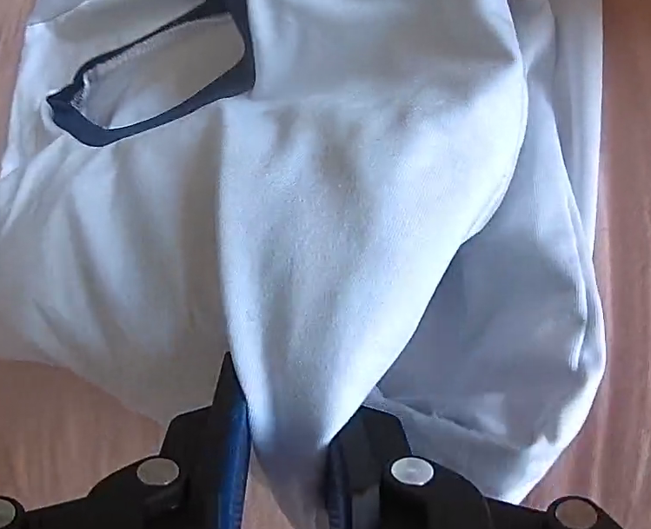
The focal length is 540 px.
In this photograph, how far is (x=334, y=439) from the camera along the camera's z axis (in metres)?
0.091

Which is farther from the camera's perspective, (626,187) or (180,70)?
(180,70)

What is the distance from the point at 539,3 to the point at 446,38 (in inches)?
1.25

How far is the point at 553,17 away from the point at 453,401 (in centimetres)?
10.7

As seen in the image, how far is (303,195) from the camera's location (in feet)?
0.362

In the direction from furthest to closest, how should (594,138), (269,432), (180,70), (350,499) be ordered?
1. (180,70)
2. (594,138)
3. (269,432)
4. (350,499)

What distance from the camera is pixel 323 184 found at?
0.363 feet

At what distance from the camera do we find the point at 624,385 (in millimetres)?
110

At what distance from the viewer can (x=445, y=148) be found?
11.1 centimetres

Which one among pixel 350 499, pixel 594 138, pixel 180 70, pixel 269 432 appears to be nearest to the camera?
pixel 350 499

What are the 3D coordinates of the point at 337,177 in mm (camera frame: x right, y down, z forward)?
(3, -18, 111)

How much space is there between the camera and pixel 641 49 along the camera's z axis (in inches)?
4.43

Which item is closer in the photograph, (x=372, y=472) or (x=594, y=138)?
(x=372, y=472)

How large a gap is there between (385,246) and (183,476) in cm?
5.5

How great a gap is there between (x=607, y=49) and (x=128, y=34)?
0.742ft

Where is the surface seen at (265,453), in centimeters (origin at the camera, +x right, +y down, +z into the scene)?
(-1.1, 3.6, 9.8)

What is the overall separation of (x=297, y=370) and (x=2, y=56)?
0.466 m

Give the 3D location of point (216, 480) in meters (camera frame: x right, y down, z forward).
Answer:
(-0.016, 0.033, 0.077)

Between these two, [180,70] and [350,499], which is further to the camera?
[180,70]

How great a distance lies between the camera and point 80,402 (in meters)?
0.248

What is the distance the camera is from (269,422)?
0.097m

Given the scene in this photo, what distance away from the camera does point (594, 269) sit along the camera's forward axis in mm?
118
